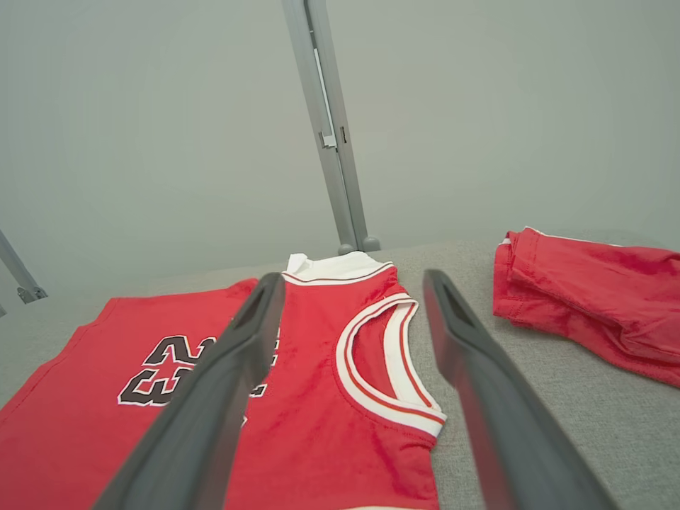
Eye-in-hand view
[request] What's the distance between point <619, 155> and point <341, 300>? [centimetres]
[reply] About 66.6cm
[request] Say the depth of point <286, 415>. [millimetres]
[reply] About 276mm
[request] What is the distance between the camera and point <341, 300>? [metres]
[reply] About 0.389m
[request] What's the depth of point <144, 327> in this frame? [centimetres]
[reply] About 42.8cm
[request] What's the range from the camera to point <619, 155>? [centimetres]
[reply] About 67.1cm
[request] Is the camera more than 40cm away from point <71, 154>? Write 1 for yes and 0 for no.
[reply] 1
